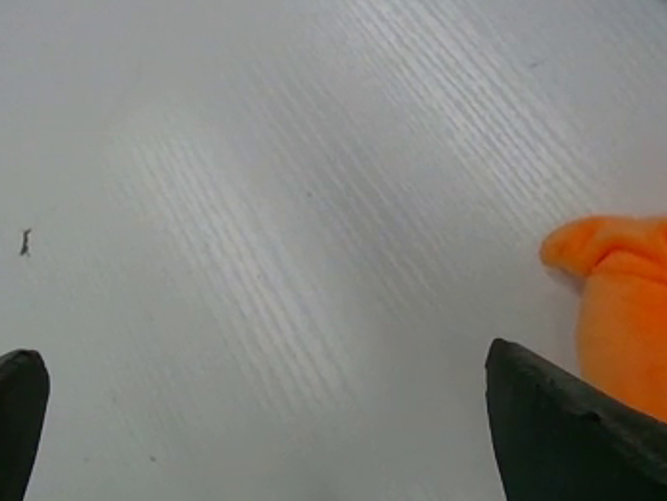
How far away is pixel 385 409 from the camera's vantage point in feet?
0.899

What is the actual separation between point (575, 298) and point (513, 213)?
3.6cm

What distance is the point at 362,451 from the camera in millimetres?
274

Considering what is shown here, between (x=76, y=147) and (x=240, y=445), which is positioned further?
(x=76, y=147)

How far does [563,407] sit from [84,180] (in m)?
0.269

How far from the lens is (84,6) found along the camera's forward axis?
0.344 m

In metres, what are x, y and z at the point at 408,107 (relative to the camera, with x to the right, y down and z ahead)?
(0.028, -0.053, 0.287)

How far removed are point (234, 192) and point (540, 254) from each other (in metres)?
0.120

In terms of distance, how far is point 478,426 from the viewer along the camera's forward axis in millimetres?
263

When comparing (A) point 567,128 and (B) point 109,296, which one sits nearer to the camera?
(A) point 567,128

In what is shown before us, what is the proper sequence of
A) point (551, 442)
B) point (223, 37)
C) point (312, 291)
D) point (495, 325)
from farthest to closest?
point (223, 37), point (312, 291), point (495, 325), point (551, 442)

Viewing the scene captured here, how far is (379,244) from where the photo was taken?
283 millimetres

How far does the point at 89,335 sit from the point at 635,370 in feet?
0.703

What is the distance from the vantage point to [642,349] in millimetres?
215

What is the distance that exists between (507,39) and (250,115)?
102mm

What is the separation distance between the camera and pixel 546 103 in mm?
271

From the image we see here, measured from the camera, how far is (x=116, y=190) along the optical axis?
0.324 m

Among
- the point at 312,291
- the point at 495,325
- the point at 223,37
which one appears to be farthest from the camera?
the point at 223,37

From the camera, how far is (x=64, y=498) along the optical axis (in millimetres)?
313

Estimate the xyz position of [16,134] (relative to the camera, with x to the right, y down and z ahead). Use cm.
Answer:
(-14.7, -5.4, 34.7)

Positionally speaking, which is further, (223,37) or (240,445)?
(223,37)

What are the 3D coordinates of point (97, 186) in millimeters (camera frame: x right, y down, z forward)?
(-103, -28, 328)

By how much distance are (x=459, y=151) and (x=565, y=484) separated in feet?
0.607
